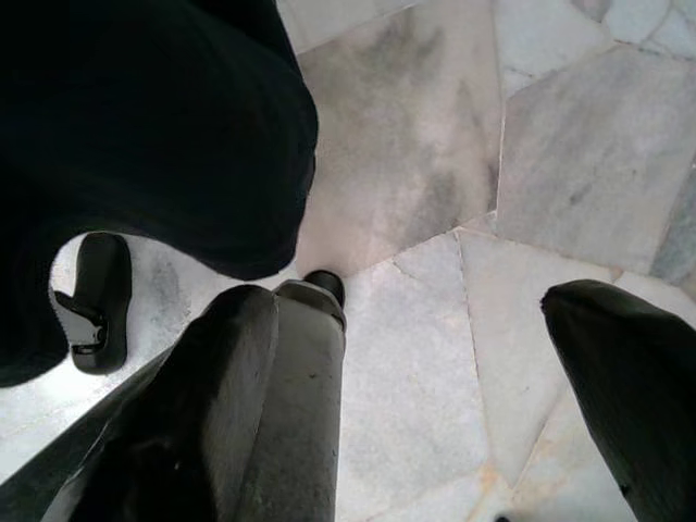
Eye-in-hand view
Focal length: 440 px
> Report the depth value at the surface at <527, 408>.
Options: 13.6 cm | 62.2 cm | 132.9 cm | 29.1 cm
62.2 cm
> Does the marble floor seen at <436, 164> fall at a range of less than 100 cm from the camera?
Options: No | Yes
Yes
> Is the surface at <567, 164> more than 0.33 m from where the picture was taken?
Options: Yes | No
Yes
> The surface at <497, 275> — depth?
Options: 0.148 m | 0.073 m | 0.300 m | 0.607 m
0.607 m
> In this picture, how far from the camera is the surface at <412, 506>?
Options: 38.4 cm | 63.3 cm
63.3 cm
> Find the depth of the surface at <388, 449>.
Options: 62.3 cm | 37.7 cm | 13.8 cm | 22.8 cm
62.3 cm
